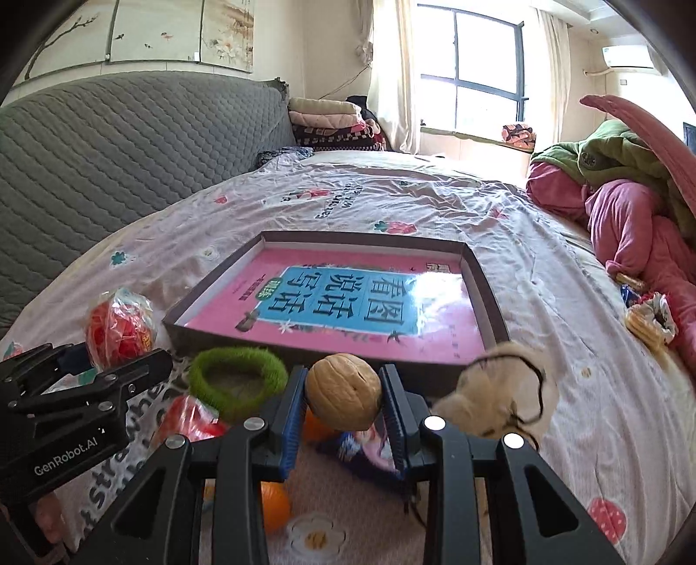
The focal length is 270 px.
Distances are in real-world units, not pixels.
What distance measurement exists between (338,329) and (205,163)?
1.031m

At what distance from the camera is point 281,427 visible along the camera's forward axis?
7.2 centimetres

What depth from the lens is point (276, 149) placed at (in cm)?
130.4

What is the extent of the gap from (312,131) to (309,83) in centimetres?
113.7

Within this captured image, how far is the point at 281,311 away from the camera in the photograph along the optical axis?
0.270 meters

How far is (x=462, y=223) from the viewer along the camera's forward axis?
474mm

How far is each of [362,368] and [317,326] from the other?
0.480 ft

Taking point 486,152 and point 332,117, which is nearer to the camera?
point 332,117

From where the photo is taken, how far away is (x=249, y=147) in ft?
3.723

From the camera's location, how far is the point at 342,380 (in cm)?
10.0

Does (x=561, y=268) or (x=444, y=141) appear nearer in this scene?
(x=561, y=268)

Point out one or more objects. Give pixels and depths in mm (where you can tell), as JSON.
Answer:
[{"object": "cream scrunchie", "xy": [500, 391], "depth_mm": 109}, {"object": "blue snack packet", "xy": [370, 452], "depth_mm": 129}, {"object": "walnut", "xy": [343, 391], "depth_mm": 98}, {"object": "grey headboard", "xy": [108, 147]}, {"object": "green fuzzy ring", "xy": [237, 380]}, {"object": "wrapped snack", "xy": [119, 327], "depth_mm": 104}]

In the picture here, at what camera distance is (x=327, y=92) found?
2.082 metres

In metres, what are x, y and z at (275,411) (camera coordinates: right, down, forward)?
(-0.023, 0.036, 0.082)

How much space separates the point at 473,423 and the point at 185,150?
3.676 feet

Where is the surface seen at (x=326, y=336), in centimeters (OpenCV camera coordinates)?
(-1.7, 2.9, 23.6)

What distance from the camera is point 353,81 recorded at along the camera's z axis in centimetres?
197.5

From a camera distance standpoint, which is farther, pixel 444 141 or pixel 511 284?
pixel 444 141
